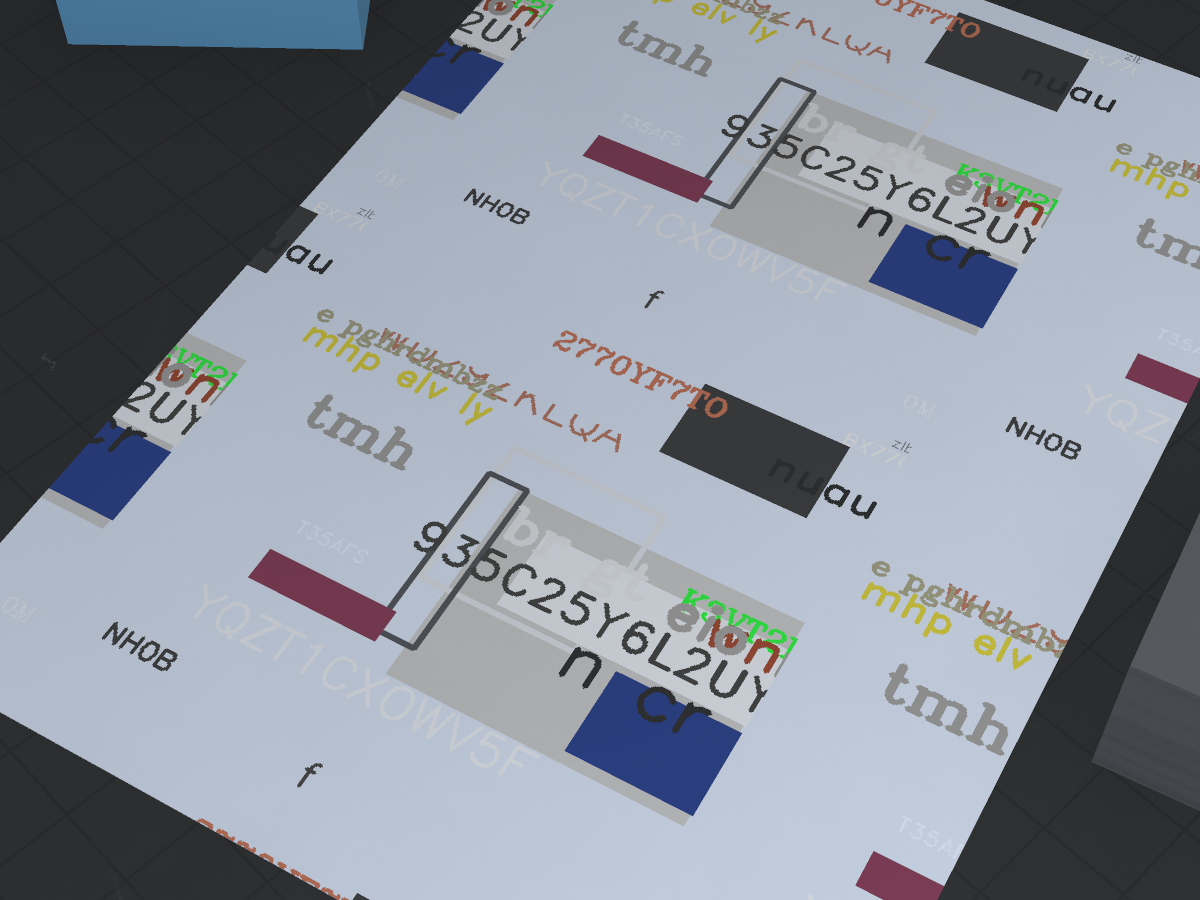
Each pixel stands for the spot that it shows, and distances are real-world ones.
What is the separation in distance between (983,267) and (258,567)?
0.18 meters

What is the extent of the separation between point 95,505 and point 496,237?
0.381ft

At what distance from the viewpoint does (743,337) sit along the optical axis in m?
0.48

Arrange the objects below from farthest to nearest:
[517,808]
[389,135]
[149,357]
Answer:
[389,135], [149,357], [517,808]

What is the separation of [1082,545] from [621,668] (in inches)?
4.10

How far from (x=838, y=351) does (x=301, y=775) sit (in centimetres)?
15.8

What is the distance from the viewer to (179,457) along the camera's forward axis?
45.7 cm

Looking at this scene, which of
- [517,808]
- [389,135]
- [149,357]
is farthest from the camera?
[389,135]

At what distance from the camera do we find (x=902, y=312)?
481 mm

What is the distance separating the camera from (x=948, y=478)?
1.487 feet

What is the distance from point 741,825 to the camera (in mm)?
404

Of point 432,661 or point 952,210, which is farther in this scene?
point 952,210

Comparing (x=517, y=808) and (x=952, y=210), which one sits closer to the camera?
(x=517, y=808)

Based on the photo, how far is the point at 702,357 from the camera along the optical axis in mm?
474

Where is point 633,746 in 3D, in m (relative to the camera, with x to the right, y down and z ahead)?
(0.007, 0.060, 0.414)

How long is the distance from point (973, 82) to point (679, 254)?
9.7cm

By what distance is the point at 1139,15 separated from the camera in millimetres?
542

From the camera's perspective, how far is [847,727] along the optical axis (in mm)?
417

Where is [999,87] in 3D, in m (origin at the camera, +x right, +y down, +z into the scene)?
(0.102, -0.093, 0.526)

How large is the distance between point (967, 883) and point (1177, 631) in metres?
0.06

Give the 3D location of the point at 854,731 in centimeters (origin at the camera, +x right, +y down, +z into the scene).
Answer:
(5.2, 5.7, 41.6)

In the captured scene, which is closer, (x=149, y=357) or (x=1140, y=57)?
(x=149, y=357)

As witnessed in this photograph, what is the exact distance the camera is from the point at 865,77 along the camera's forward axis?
0.53 m
